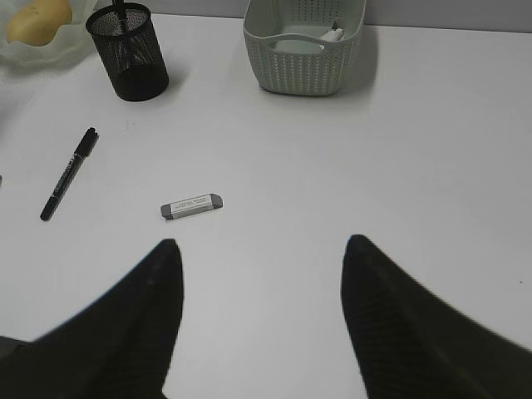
### Looking at this frame, how far are the fingertips from the eraser?
A. 12.6 inches
B. 7.1 inches
C. 22.4 inches
A.

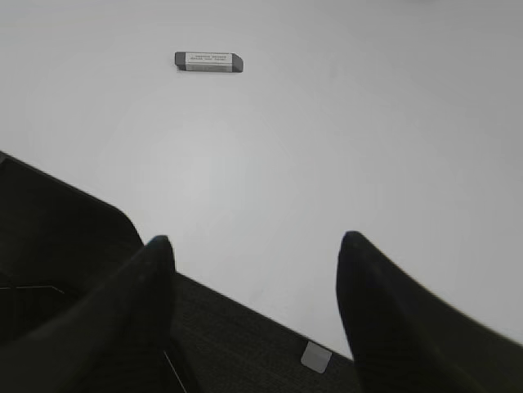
### Looking at this frame, how far are the fingertips from the grey-tipped eraser near (185,60)?
A. 16.5 inches
B. 8.4 inches
C. 11.8 inches
D. 23.1 inches
C.

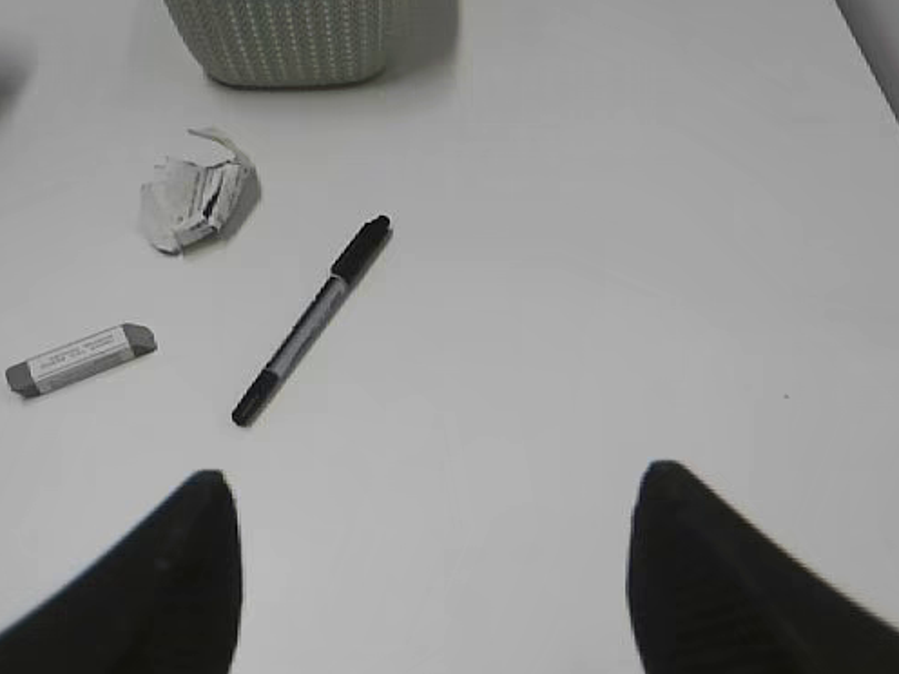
### Looking at this frame, how far are the fingertips from the black pen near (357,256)?
A. 13.1 inches
B. 7.9 inches
A.

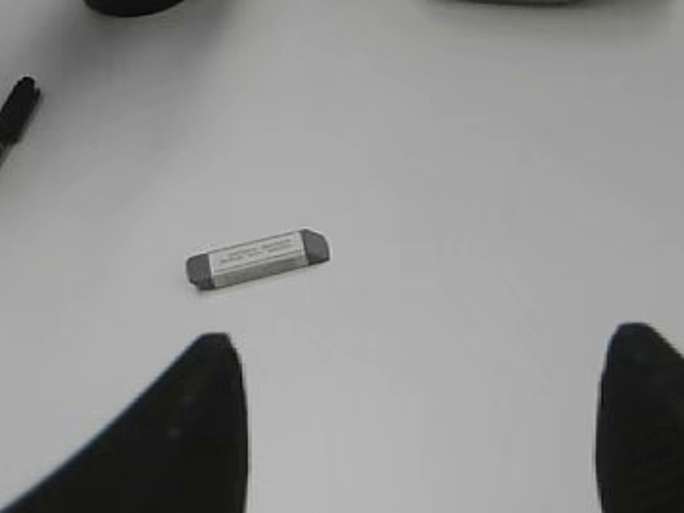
### Looking at this frame, how far are the fingertips from the black pen?
A. 8.1 inches
B. 17.6 inches
C. 37.9 inches
D. 81.7 inches
B.

